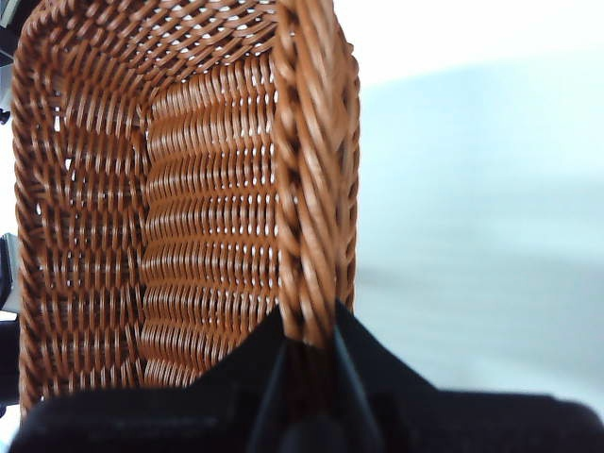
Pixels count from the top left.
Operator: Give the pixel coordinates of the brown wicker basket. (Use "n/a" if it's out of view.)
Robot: column 188, row 208
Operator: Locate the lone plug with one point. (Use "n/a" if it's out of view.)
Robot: n/a
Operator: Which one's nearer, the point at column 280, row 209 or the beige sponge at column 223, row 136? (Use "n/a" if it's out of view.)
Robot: n/a
